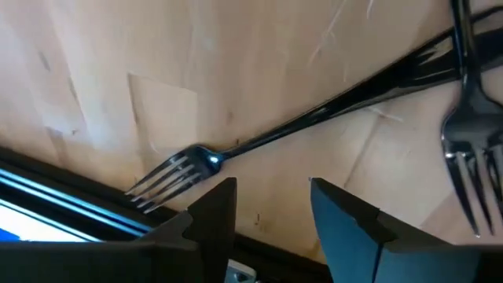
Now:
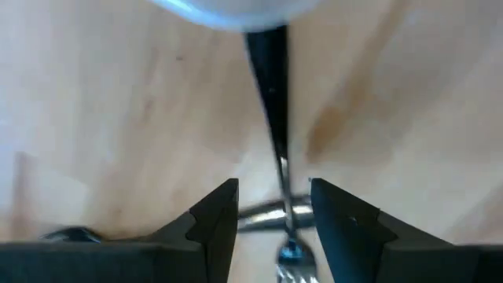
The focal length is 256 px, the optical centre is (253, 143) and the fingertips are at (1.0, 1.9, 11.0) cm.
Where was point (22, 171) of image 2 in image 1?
[133, 95]
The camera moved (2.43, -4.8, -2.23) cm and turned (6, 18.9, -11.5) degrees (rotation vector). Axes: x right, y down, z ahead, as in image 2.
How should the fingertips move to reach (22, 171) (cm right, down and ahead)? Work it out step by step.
In image 1: (133, 95)
Lens distortion: small
Corrected for the turn = (133, 95) rotated by (-6, -18.9, 11.5) degrees = (25, 77)
Disparity in y = 77 - 171 = -94 px
Pixels from centre = 77 - 143 = -66 px
Depth = (focal length * move down - pixels from centre * move ahead) / disparity = (256 * (-4.8) - (-66) * (-2.23)) / (-94) = (-1228.8 - 147.18) / (-94) = -1375.98 / (-94) = 14.6 cm
Right of the camera ≈ -13.4 cm
Down from the camera ≈ 1.6 cm
From the fingertips = (right, down, depth) - fingertips = (-13.4, 1.6, 14.6) - (1.0, 1.9, 11.0) = (-14.4, -0.3, 3.6) cm
Would the fingertips close on that exact spot? no
